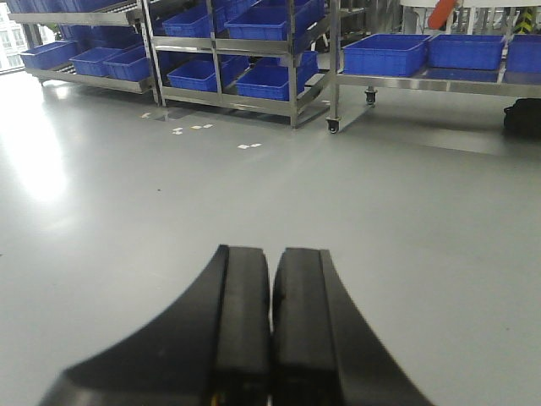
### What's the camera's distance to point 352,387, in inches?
2.9 inches

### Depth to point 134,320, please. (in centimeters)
133.9 centimeters

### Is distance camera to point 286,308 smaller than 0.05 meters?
No

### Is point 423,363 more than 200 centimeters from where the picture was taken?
No

